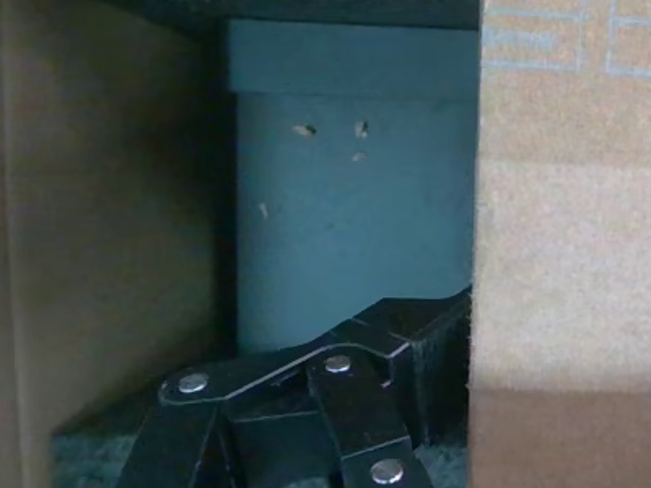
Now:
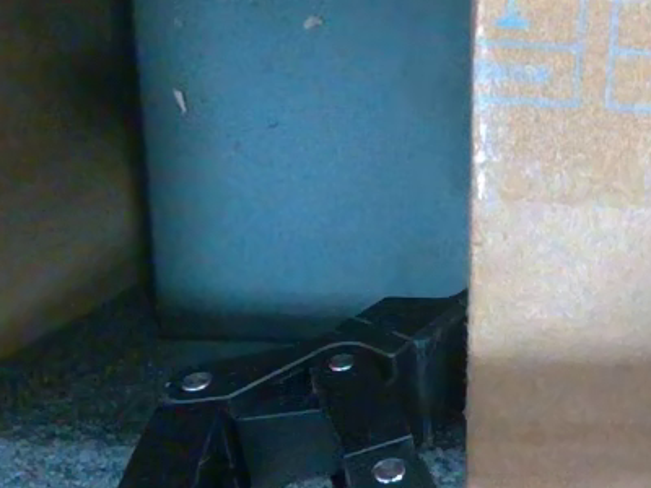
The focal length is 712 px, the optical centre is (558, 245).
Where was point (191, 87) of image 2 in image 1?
[272, 201]
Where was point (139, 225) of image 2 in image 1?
[217, 299]
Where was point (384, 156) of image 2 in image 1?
[407, 248]
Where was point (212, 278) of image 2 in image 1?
[279, 337]
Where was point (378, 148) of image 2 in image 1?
[402, 242]
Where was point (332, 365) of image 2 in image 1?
on the gripper
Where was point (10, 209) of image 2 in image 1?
[144, 285]
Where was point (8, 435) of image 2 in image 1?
hidden
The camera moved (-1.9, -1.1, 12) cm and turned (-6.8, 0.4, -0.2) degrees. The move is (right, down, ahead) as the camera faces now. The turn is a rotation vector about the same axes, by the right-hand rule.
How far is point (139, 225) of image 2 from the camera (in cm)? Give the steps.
In image 1: (217, 299)
Lens distortion: small
Corrected for the turn = (217, 299) rotated by (6.8, -0.4, 0.2) degrees = (211, 213)
Disparity in x = 211 − 139 = 72 px
Pixels from centre = 211 − 558 = -347 px
Depth = (focal length × move right − pixels from centre × move ahead) ÷ disparity = (712 × (-1.9) − (-347) × 12) ÷ 72 = (-1352.8 − (-4164)) ÷ 72 = 2811.2 ÷ 72 = 39.0 cm
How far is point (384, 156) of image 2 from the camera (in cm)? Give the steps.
In image 1: (407, 248)
Lens distortion: small
Corrected for the turn = (407, 248) rotated by (6.8, -0.4, 0.2) degrees = (401, 163)
Disparity in x = 401 − 384 = 17 px
Pixels from centre = 401 − 558 = -157 px
Depth = (focal length × move right − pixels from centre × move ahead) ÷ disparity = (712 × (-1.9) − (-157) × 12) ÷ 17 = (-1352.8 − (-1884)) ÷ 17 = 531.2 ÷ 17 = 31.2 cm
